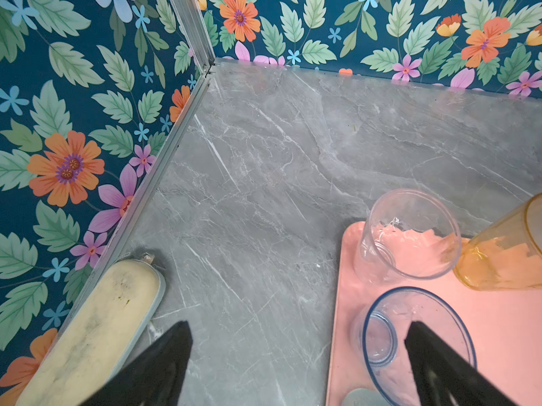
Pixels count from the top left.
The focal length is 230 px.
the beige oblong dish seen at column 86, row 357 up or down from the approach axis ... Down.
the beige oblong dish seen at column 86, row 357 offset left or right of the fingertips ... Left: 245 millimeters.
